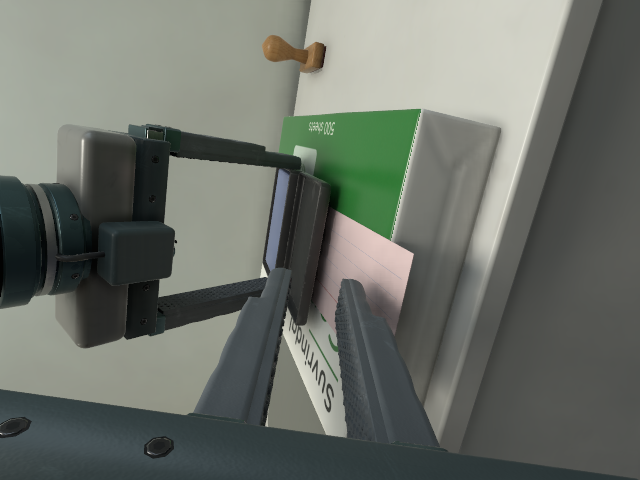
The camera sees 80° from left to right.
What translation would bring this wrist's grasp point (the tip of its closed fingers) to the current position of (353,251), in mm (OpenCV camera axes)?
(24, -22, 30)

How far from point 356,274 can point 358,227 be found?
0.095ft

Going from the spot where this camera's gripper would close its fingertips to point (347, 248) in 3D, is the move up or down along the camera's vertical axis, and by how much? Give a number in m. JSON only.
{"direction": "up", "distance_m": 0.024}

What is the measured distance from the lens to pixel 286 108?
62.1 centimetres

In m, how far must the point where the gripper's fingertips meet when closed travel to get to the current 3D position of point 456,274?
0.08

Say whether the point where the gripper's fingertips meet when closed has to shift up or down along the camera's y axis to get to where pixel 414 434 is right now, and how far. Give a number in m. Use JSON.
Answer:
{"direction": "down", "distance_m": 0.018}

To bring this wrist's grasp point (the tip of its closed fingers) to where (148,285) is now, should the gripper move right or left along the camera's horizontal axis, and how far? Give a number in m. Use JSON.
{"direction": "left", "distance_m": 0.108}

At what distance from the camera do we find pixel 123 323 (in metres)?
0.24

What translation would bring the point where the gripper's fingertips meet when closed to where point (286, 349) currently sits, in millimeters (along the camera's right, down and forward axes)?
(-39, 108, 268)

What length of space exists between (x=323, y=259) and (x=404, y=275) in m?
0.11

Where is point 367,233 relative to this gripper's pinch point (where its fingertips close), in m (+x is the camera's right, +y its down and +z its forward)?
(0.031, -0.033, 0.015)

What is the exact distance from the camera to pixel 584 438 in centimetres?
29.8

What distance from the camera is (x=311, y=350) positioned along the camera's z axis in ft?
0.96

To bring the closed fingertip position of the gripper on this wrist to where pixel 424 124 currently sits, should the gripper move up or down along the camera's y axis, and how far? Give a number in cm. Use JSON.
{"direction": "up", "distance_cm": 8.6}

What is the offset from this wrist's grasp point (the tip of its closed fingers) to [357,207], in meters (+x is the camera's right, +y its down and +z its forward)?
(0.027, -0.050, 0.031)

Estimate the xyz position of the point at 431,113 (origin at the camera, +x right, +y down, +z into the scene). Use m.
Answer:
(0.054, -0.062, 0.184)

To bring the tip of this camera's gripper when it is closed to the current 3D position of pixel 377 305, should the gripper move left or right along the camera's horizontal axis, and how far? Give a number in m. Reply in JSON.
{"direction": "right", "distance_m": 0.034}

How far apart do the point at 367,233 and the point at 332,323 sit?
0.241ft

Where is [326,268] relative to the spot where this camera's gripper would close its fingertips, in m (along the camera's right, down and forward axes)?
(0.008, -0.009, 0.071)

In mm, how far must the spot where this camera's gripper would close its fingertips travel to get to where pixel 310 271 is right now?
70
